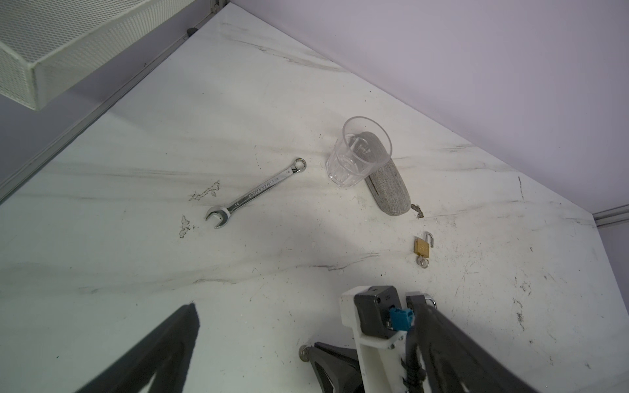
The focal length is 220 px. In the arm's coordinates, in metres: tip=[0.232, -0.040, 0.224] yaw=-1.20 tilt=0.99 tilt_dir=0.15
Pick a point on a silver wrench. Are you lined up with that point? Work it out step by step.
Silver wrench: pixel (223, 212)
Going straight down, the gripper lands at: (252, 321)
Gap right in the image ~ -0.054 m
Gap up in the image ~ 0.127 m
Image right, in the arm's axes = (cos(yaw), sin(yaw)) = (cos(-1.20), sin(-1.20)) = (0.362, -0.932)
Image up, in the arm's axes = (-sin(yaw), cos(yaw)) = (0.932, 0.362)
Move = gap right * image right + gap up * image up = -0.054 * (0.362, -0.932) + 0.127 * (0.932, 0.362) = (0.099, 0.096) m
Goal = tip + move = (0.232, -0.040) + (0.099, 0.096) = (0.331, 0.056) m
Length of the move = sqrt(0.099**2 + 0.096**2) = 0.138 m
Lined up (within 0.02 m)? 0.138 >= 0.02, so no
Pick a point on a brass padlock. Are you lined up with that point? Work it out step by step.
Brass padlock: pixel (422, 246)
Going straight down, the gripper lands at: (252, 321)
Gap right in the image ~ 0.278 m
Gap up in the image ~ 0.104 m
Image right, in the arm's axes = (cos(yaw), sin(yaw)) = (cos(-1.20), sin(-1.20)) = (0.362, -0.932)
Image up, in the arm's axes = (-sin(yaw), cos(yaw)) = (0.932, 0.362)
Move = gap right * image right + gap up * image up = 0.278 * (0.362, -0.932) + 0.104 * (0.932, 0.362) = (0.198, -0.221) m
Goal = tip + move = (0.232, -0.040) + (0.198, -0.221) = (0.430, -0.261) m
Length of the move = sqrt(0.198**2 + (-0.221)**2) = 0.297 m
Lined up (within 0.02 m)? 0.297 >= 0.02, so no
